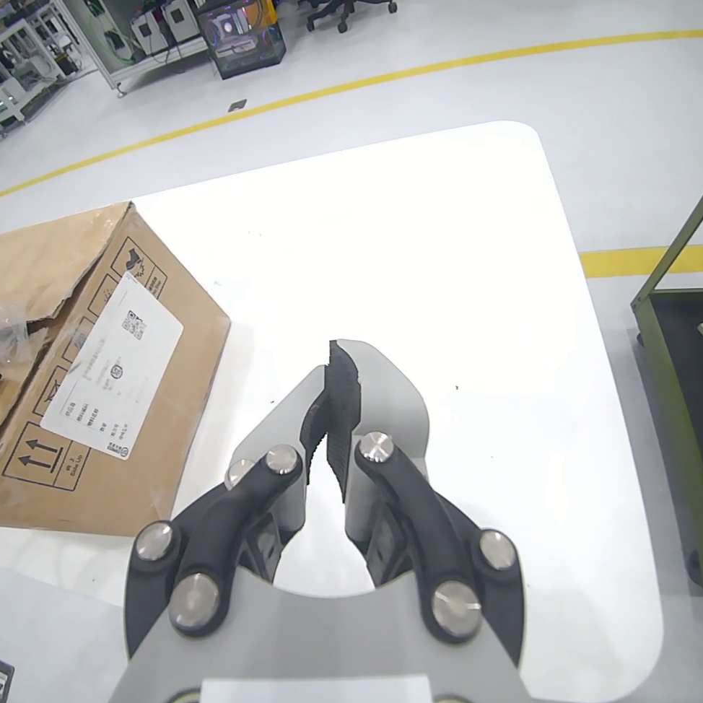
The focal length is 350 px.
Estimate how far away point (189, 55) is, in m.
2.70
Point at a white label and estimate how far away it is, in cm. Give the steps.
Pixel: (113, 359)
Opposite edges: (82, 443), (150, 292)
Apparent size = √((150 − 82)² + (443 − 292)²) = 166 px
Actual size ≈ 12.9 cm
Depth = focal length × actual size ÷ apparent size = 350 × 12.9 ÷ 166 = 27.2 cm
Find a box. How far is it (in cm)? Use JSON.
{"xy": [29, 258], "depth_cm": 27.5}
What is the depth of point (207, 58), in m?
2.85
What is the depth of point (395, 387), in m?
0.10
